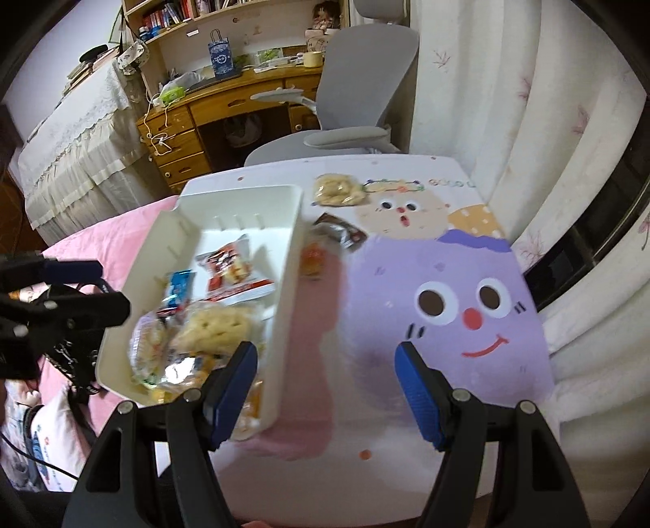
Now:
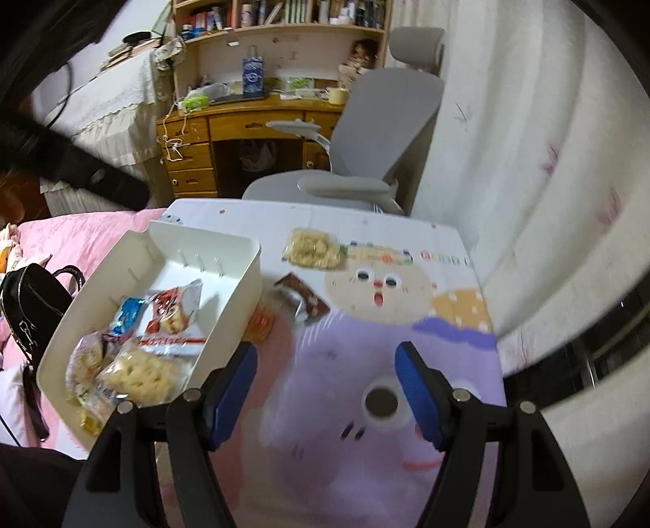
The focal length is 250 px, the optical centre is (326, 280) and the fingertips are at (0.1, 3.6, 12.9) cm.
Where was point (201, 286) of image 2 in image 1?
[249, 240]
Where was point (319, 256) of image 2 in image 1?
[345, 195]
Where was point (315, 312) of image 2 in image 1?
[357, 238]
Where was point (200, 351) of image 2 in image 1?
[270, 288]
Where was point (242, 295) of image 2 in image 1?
[297, 232]
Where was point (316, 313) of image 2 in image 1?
[358, 239]
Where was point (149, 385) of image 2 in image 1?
[229, 332]
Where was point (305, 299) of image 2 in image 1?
[346, 229]
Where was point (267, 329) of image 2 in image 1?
[321, 260]
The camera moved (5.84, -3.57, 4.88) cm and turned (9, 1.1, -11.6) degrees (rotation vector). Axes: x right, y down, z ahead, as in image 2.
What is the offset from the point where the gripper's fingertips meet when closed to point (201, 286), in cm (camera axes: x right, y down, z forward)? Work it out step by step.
In image 1: (249, 240)
Lens distortion: too large to triangulate
Depth ~ 31.8 cm
Right of the camera ~ -17.4 cm
Down from the camera ~ 1.0 cm
From the fingertips = (right, down, depth) - fingertips = (-17.4, 1.0, 31.8) - (0.1, 3.6, 12.9) = (-17.5, -2.6, 18.9) cm
If I closed now, would that point be between the fingertips? no
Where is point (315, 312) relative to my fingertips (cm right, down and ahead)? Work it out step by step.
In image 1: (357, 238)
Lens distortion: small
With the camera's turn undone = (357, 238) rotated by (-9, -1.1, 11.6) degrees = (356, 284)
Parallax in x = 356 - 315 = 41 px
Pixels from centre = 356 - 326 = 30 px
Depth = (focal length * move right - pixels from centre * move ahead) / parallax = (250 * 5.84 - 30 * 4.88) / 41 = (1460 - 146.4) / 41 = 1313.6 / 41 = 32.0 cm
Right of the camera = (x - centre x) * depth / focal length = (315 - 326) * 32.0 / 250 = -1.4 cm
Down from the camera = (y - centre y) * depth / focal length = (312 - 280) * 32.0 / 250 = 4.1 cm
From the fingertips = (right, down, depth) - fingertips = (-1.4, 4.1, 32.0) - (0.1, 3.6, 12.9) = (-1.5, 0.5, 19.1) cm
If I closed now, would that point be between the fingertips? no
